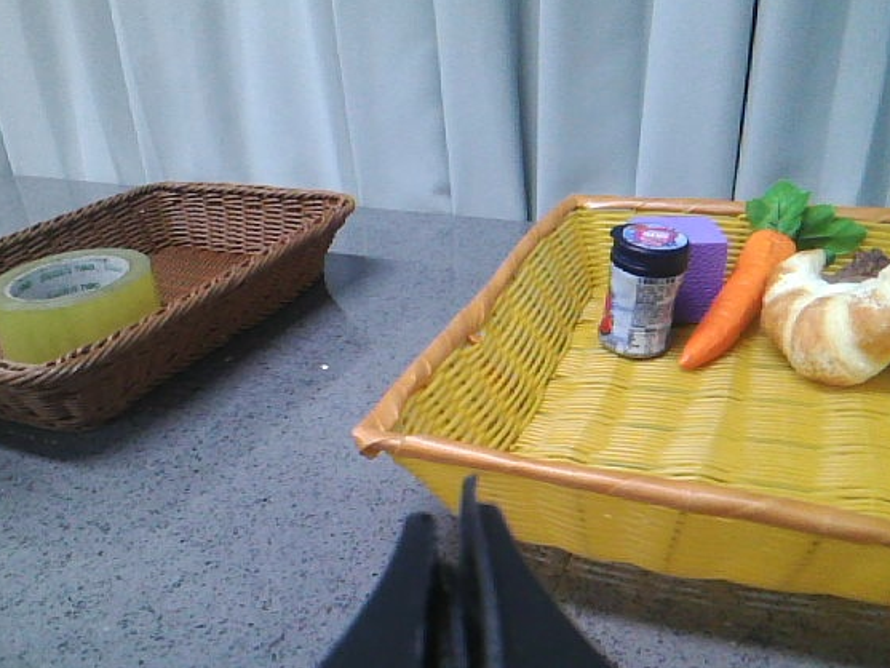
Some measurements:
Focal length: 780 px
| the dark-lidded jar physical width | 4 cm. |
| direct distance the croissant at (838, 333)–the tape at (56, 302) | 48 cm. |
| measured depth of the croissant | 45 cm. |
